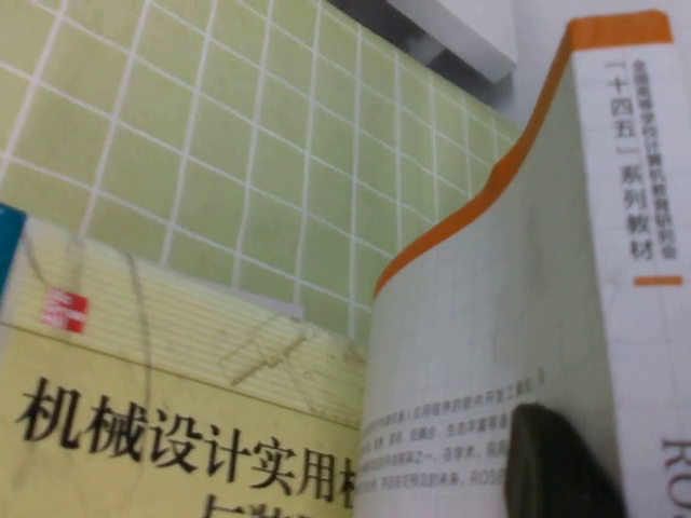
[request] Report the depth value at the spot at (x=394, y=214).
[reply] ~45.6 centimetres.
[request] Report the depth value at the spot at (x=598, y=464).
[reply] ~8.8 centimetres.
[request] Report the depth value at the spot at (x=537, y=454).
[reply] ~9.2 centimetres.
